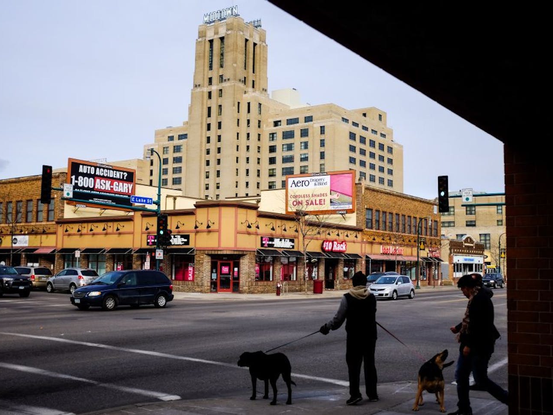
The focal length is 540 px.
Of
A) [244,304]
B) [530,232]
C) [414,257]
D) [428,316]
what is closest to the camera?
[530,232]

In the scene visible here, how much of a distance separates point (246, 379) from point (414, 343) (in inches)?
243

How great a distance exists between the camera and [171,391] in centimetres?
843

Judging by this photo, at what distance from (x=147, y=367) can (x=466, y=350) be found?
242 inches

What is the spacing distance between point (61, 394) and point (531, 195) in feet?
23.1

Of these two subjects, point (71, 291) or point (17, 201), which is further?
point (17, 201)

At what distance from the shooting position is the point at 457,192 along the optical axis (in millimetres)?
41296

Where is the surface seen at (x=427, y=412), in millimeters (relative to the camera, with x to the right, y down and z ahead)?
(1969, 2667, 7030)

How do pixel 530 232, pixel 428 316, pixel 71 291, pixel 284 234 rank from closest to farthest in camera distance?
pixel 530 232
pixel 428 316
pixel 71 291
pixel 284 234

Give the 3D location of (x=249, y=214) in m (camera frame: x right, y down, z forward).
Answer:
(-2.13, 0.54, 42.22)

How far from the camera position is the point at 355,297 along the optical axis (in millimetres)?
7605

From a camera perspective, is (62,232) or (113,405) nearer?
(113,405)

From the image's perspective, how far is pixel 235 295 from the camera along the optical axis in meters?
38.6

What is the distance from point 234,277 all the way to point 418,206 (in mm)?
32895

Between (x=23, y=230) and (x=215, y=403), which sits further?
(x=23, y=230)

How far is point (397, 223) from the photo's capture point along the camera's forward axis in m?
61.6

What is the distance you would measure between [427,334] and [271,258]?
92.6 ft

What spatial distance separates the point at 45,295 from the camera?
3435cm

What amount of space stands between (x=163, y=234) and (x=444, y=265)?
54.5 metres

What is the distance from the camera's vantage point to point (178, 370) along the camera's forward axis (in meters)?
10.1

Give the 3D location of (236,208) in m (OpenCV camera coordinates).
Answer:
(-3.02, 0.07, 41.14)

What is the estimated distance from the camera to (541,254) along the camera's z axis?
5809mm

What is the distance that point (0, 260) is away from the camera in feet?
185
